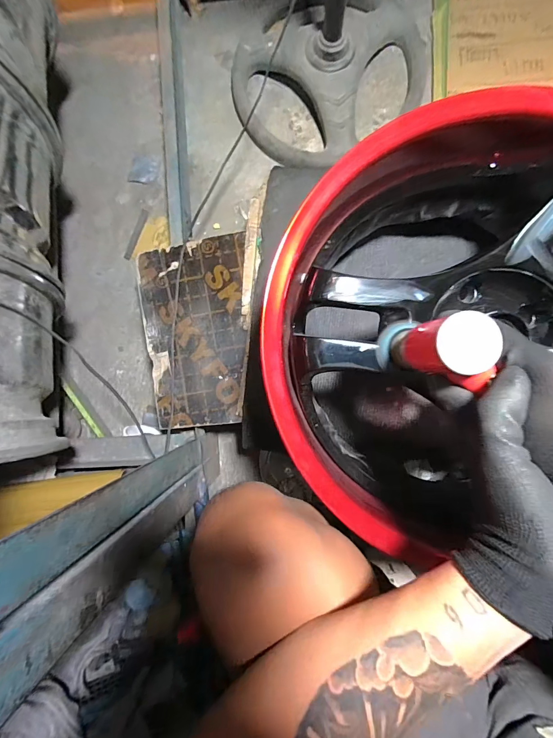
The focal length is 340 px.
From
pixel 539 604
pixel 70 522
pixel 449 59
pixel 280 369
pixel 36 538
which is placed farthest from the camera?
pixel 449 59

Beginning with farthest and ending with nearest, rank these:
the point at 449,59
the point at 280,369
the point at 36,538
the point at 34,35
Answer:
the point at 449,59 → the point at 34,35 → the point at 280,369 → the point at 36,538

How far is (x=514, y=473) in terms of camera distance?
194mm

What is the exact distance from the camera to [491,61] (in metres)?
0.75

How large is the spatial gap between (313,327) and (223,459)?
366mm

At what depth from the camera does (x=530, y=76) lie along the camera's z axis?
742mm

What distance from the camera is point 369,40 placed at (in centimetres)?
70.9

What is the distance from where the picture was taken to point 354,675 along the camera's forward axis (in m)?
0.20

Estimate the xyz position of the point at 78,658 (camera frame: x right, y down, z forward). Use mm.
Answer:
(-301, 439, 522)

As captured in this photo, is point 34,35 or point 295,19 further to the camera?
point 295,19

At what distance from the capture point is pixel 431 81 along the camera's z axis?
74.4cm

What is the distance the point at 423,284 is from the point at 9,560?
0.37 metres

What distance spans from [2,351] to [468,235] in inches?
25.51

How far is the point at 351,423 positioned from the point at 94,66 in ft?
3.32

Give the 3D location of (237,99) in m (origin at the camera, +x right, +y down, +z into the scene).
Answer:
(-0.087, -0.599, 0.763)

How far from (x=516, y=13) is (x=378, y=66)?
12.38 inches

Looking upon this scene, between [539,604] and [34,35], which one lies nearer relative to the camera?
[539,604]

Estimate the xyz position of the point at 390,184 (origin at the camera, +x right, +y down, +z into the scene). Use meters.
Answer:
(0.127, -0.206, 0.384)

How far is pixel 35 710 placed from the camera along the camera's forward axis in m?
0.46

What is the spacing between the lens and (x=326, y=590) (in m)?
0.25

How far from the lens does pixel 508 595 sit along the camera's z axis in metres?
0.19

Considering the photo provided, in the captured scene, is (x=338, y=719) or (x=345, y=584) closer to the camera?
(x=338, y=719)

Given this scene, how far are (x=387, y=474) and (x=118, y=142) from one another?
0.89 m
